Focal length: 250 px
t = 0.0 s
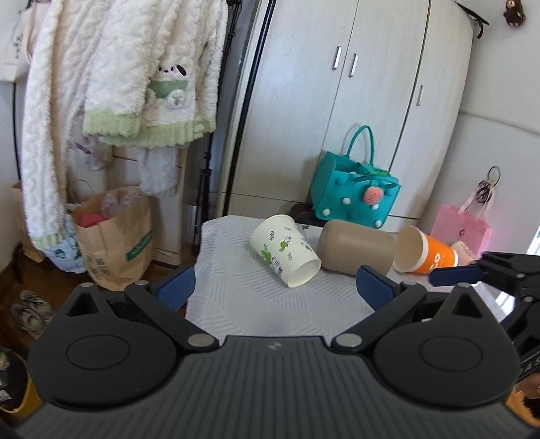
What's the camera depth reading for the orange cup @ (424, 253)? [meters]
About 0.358 metres from the camera.
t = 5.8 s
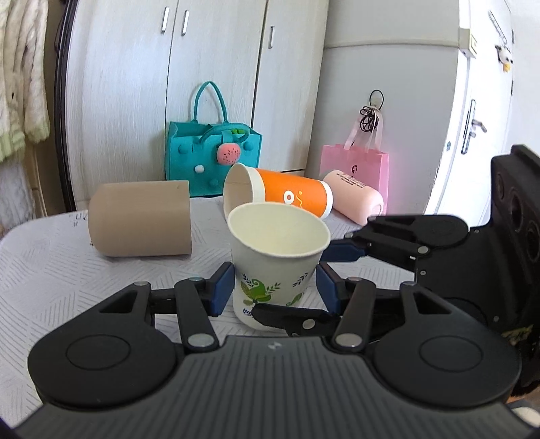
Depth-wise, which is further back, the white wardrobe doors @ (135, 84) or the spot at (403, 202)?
The spot at (403, 202) is the more distant one.
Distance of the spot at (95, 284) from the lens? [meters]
Maybe 0.183 metres.
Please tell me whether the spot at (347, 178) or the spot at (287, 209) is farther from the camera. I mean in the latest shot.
The spot at (347, 178), it's more distant.
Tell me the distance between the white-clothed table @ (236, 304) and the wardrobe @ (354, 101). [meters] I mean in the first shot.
Looks like 0.875 metres.
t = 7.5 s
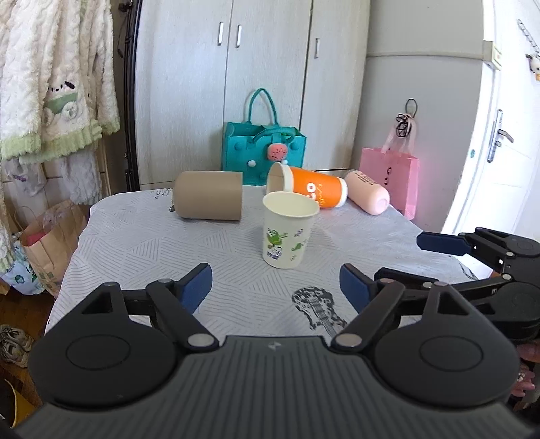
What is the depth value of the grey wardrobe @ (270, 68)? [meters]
Around 0.916 metres.
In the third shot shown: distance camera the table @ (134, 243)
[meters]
0.315 metres, roughly.
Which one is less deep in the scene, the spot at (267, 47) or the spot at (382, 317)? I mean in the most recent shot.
I'd say the spot at (382, 317).
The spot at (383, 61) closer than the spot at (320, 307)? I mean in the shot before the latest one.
No.
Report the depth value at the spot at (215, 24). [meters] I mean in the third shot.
Its depth is about 0.745 metres.
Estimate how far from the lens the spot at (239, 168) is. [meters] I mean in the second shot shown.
I'd estimate 0.298 metres.
